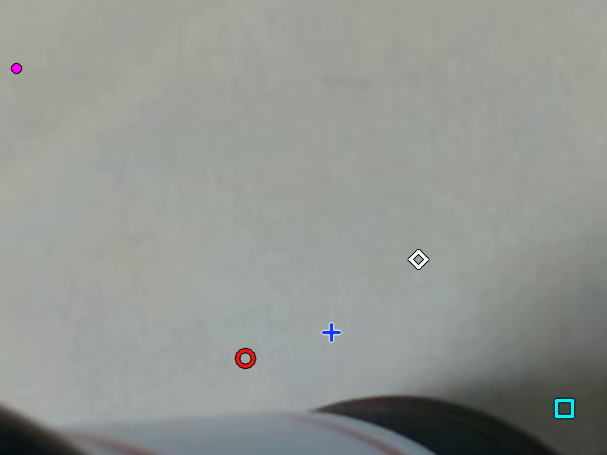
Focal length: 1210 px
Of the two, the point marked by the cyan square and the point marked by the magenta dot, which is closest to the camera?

point marked by the cyan square

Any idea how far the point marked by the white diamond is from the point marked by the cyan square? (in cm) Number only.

3.2

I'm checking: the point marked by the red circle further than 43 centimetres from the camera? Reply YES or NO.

NO

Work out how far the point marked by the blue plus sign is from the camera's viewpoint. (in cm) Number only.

19.5

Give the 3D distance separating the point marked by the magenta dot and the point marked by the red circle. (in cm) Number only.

6.6

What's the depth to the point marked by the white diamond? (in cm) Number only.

19.0

